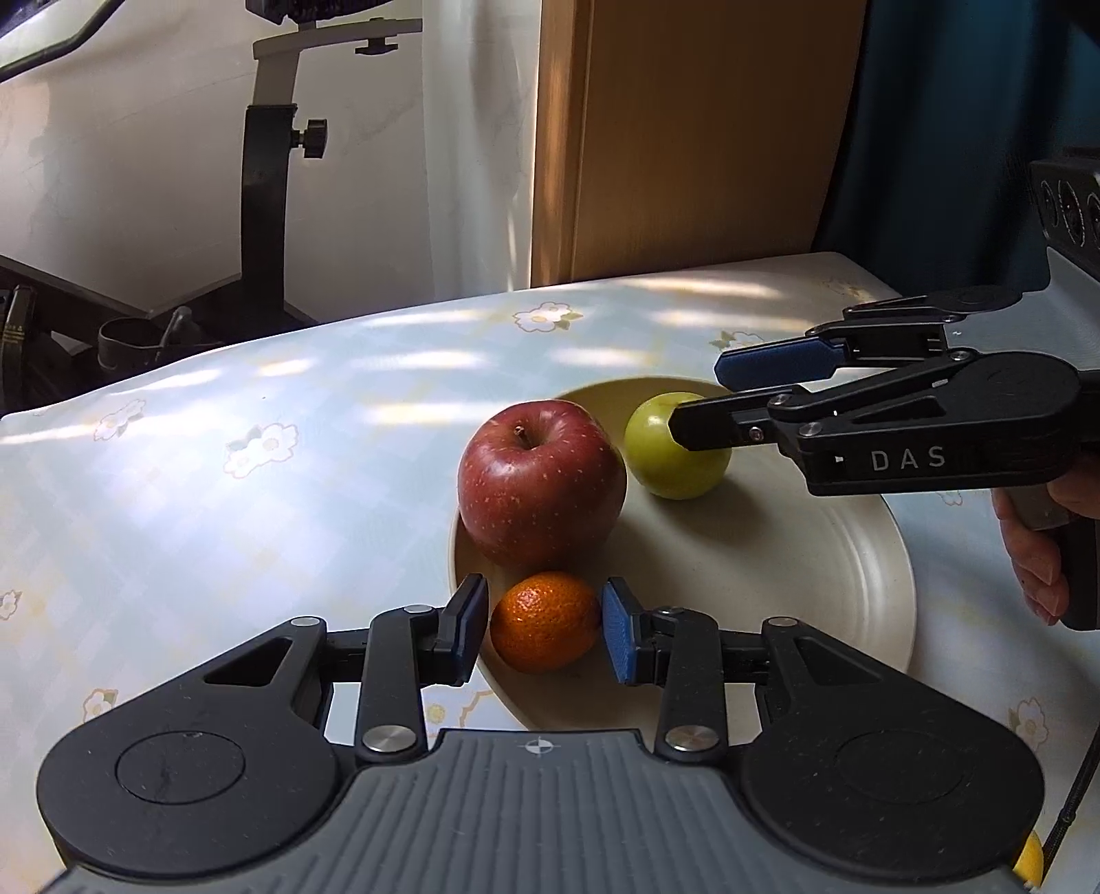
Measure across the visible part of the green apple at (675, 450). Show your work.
Physical size: about 4.8 cm
Edges: (649, 398), (698, 497)
Apparent size = sqrt((698 - 649)^2 + (497 - 398)^2) = 110 px
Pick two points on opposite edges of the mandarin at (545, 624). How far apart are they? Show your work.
Physical size: about 3.2 cm
Edges: (545, 571), (545, 672)
Apparent size = 672 - 571 = 101 px
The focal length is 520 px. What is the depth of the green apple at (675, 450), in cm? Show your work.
Depth = focal length * physical size / apparent size = 520 * 4.8 / 110 = 22.7 cm
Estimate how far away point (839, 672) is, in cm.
7.7
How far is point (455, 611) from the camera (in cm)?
11.8
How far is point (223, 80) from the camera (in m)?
0.543
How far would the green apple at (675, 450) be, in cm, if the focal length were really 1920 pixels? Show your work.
Depth = focal length * physical size / apparent size = 1920 * 4.8 / 110 = 83.8 cm
